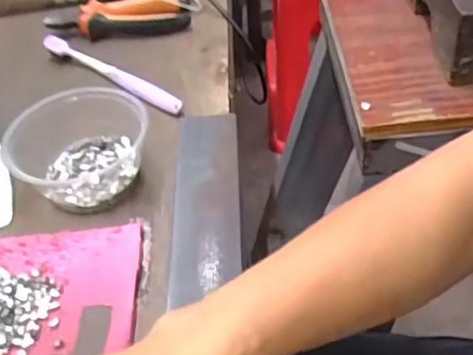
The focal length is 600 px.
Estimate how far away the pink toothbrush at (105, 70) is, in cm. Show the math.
Edge pixels: (43, 38), (181, 110)
Real size across the line of sight ≈ 14.9 cm
Apparent size = √((181 − 43)² + (110 − 38)²) = 156 px
Distance from the camera = focal length × real size ÷ apparent size = 600 × 14.9 ÷ 156 = 57.3 cm
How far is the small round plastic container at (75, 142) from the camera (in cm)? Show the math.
Edge pixels: (2, 149), (143, 149)
Real size across the line of sight ≈ 11.2 cm
Apparent size = 143 − 2 = 141 px
Distance from the camera = focal length × real size ÷ apparent size = 600 × 11.2 ÷ 141 = 47.7 cm
